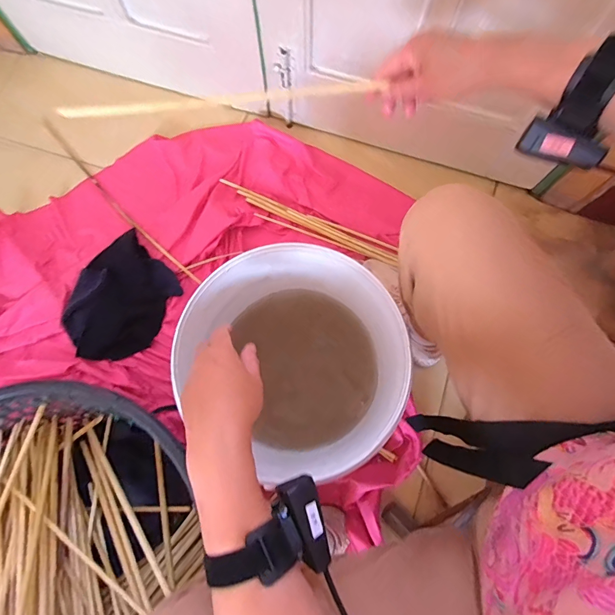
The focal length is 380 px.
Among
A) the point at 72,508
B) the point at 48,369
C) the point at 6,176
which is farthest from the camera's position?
the point at 6,176

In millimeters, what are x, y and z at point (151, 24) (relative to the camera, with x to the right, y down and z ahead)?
(-305, -553, 748)

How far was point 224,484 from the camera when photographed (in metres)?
0.281

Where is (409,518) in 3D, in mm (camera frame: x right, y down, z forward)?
(186, 387, 701)

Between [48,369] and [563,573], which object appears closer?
[563,573]

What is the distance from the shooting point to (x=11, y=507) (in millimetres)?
557

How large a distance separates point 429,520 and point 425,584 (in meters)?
0.355

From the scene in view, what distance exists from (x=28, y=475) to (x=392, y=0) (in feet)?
2.978

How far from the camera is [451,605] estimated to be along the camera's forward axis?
37.5 centimetres

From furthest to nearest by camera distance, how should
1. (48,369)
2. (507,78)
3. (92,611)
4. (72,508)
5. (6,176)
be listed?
(6,176), (48,369), (72,508), (92,611), (507,78)

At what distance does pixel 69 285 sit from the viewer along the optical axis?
792 mm

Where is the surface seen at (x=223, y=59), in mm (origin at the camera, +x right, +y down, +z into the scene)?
(-168, -495, 764)

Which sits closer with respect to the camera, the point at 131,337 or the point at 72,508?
the point at 72,508

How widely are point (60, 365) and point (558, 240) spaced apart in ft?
3.458

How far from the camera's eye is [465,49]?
0.369 m

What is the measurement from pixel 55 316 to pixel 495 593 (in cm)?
85.3

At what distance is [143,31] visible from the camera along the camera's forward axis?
772 mm

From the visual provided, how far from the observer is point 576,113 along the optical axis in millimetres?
333

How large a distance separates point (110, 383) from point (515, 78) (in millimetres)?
782

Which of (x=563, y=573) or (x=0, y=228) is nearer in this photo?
(x=563, y=573)

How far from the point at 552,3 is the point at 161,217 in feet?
2.443

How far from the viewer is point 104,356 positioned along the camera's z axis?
0.750 meters

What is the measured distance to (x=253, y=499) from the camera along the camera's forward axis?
28.7 centimetres
